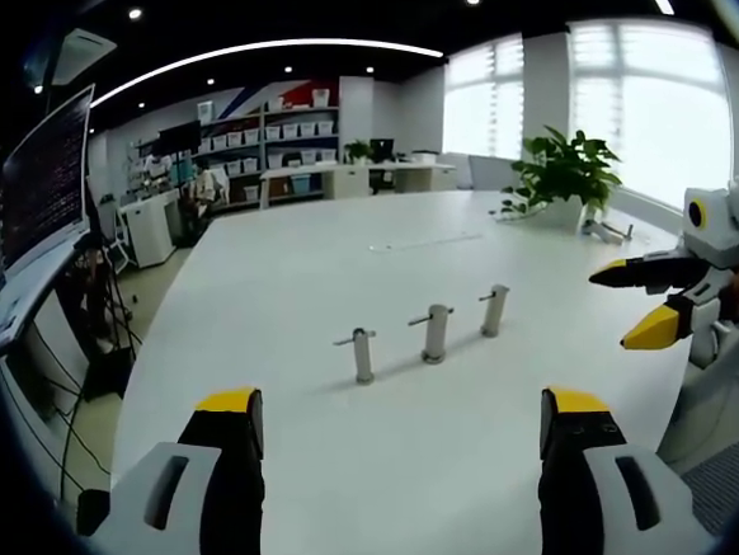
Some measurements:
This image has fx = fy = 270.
Input: Which of the surface at (373, 156) and the surface at (290, 131) is at the front, depth-wise?
Output: The surface at (373, 156).
Input: How far is the surface at (527, 61) from me, looking through this camera, in cm?
Output: Roughly 195.7 cm.
Input: Give me the direct distance from the surface at (544, 167) to the surface at (358, 414). [cm]
Output: Roughly 91.6 cm.
Input: Work out how far the surface at (456, 376) is from the camera's viewpoint. [cm]
Output: Roughly 25.6 cm.
Input: If I'm looking through this camera, how far away is the surface at (544, 167), in cm?
Output: Roughly 71.2 cm.
